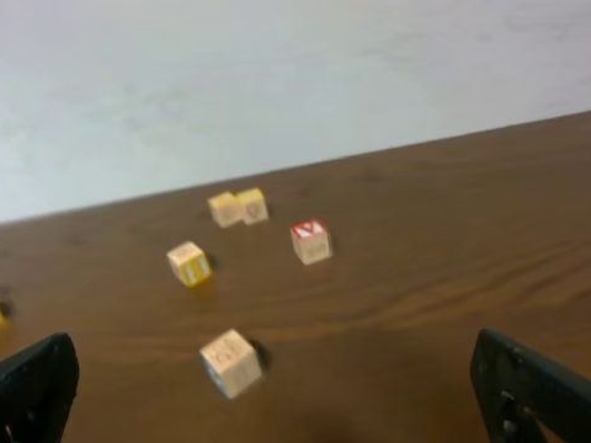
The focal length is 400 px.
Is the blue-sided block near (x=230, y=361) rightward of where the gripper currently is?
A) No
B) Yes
A) No
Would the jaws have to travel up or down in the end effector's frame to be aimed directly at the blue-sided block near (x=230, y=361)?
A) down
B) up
A) down
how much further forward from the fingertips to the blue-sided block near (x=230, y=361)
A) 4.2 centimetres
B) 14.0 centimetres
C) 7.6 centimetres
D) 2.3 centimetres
B) 14.0 centimetres
